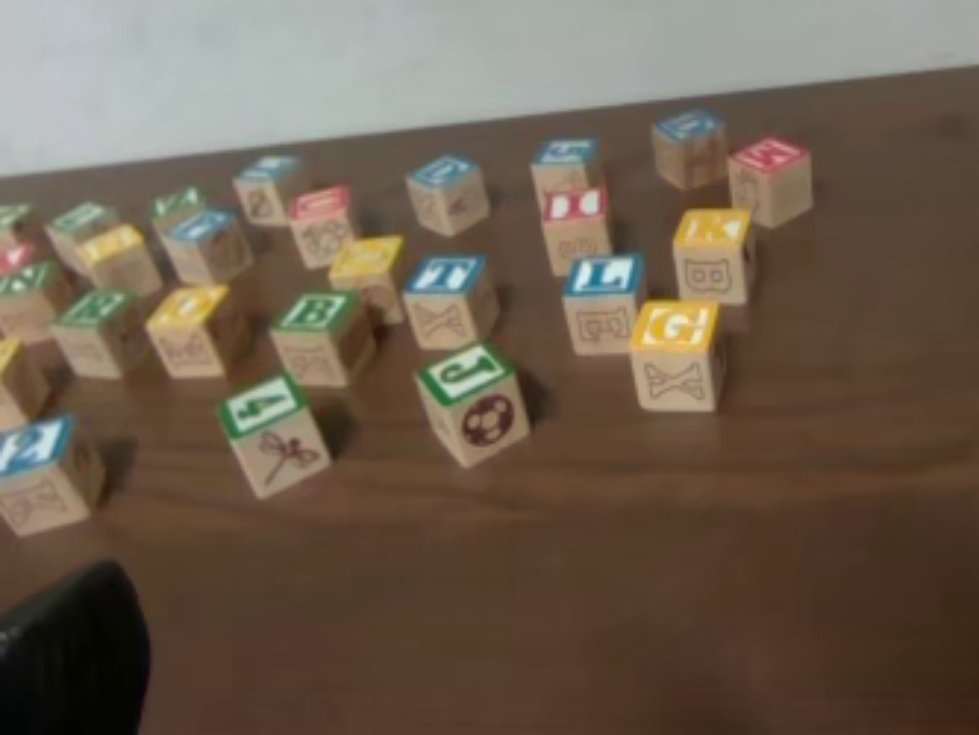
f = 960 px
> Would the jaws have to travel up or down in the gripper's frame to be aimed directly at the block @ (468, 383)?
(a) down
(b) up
(a)
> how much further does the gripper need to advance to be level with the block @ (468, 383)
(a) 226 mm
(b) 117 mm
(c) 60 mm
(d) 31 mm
(a)
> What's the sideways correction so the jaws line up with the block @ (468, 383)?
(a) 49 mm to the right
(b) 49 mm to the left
(b)
